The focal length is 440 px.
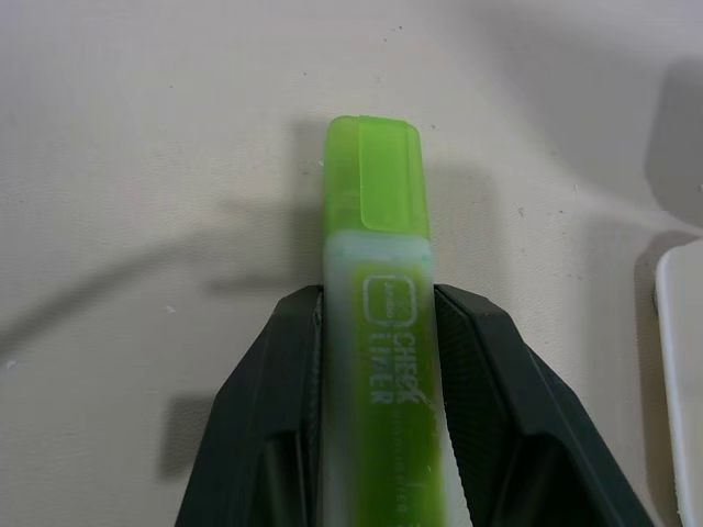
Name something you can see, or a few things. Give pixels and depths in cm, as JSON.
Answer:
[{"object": "green highlighter", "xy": [379, 318], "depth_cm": 9.2}]

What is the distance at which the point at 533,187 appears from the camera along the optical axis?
12.6 cm

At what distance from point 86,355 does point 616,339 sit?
5.22 inches

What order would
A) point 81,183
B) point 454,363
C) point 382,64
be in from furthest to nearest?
1. point 382,64
2. point 81,183
3. point 454,363

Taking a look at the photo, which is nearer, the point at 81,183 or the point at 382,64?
the point at 81,183

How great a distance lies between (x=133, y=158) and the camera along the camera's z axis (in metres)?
0.108

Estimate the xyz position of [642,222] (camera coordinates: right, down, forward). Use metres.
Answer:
(0.089, -0.013, 0.130)

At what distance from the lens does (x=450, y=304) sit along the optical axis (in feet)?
0.293

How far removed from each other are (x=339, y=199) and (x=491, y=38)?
3.29 inches

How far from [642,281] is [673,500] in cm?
5.7

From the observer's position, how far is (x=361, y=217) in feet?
0.337

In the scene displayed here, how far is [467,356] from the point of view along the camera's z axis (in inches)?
2.99

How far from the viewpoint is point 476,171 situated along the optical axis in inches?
4.78

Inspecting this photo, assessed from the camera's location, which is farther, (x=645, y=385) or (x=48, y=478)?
(x=645, y=385)

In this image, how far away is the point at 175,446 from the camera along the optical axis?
90 millimetres

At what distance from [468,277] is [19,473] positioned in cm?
10.5

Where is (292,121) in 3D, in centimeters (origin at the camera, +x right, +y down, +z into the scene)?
(-1.6, -3.9, 11.6)

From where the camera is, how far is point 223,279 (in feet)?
0.333
